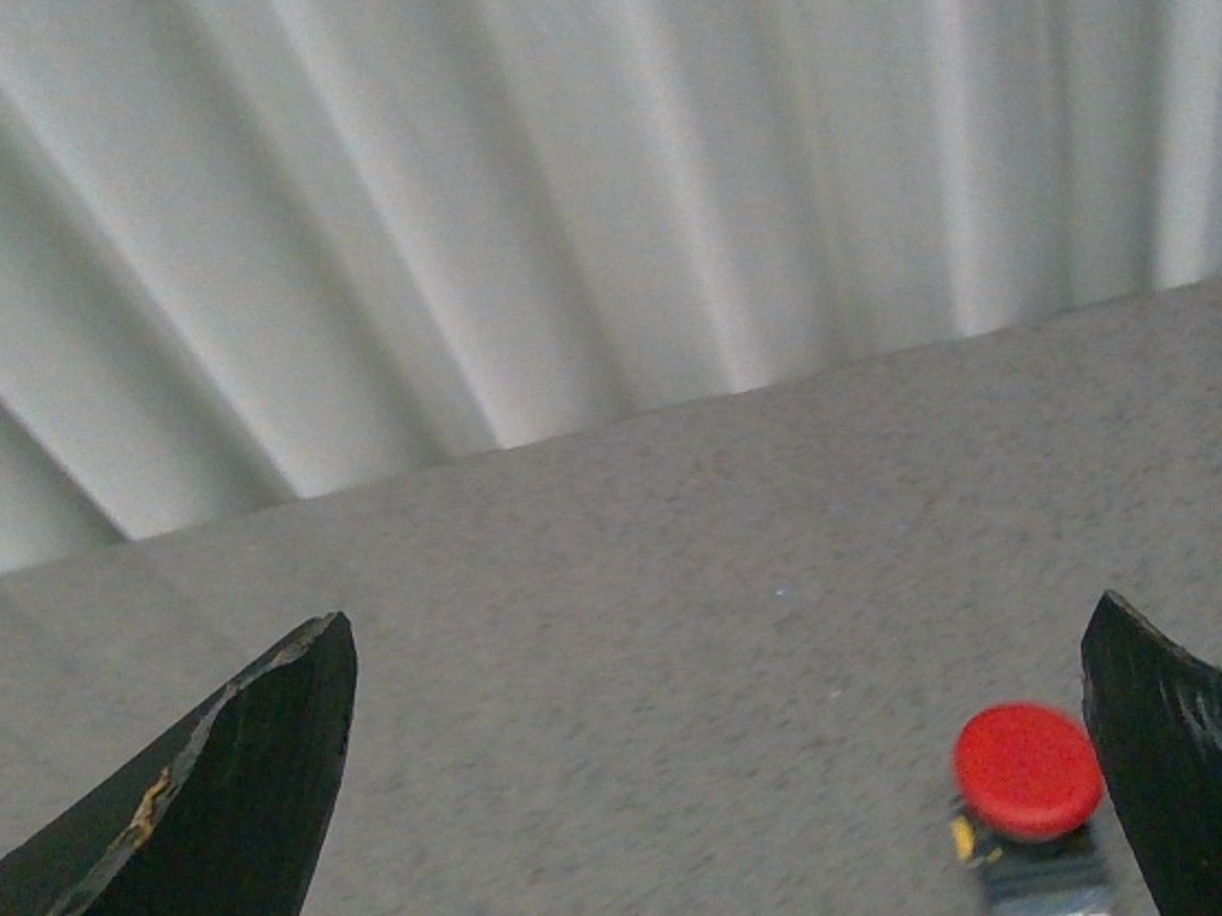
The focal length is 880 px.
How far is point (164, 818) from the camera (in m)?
0.066
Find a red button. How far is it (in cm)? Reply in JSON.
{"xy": [1031, 771], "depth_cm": 24.2}
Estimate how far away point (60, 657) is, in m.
0.599
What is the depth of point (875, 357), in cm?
55.2
